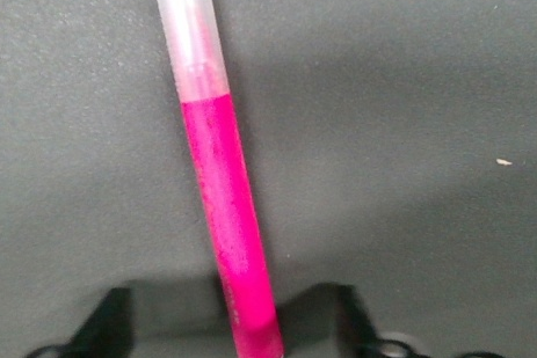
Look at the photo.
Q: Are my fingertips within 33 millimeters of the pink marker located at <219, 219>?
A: No
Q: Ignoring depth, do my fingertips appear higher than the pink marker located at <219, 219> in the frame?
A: No
